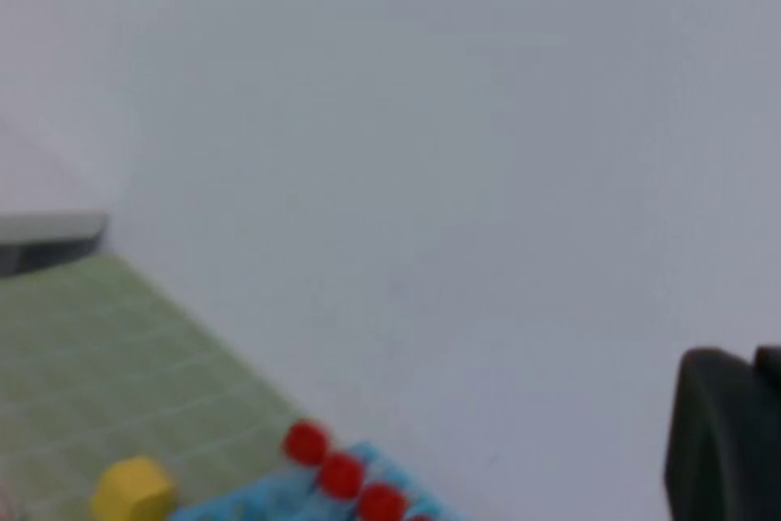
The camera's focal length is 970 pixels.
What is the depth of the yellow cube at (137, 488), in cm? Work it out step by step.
Actual size ≈ 5.2 cm
Endpoints: (97, 488), (175, 488)
Size in the image = 175 - 97 = 78 px
Distance from the camera = focal length * actual size / size in the image = 970 * 5.2 / 78 = 64.7 cm
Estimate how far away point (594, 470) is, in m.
0.658
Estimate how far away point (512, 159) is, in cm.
69.1
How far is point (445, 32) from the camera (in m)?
0.724
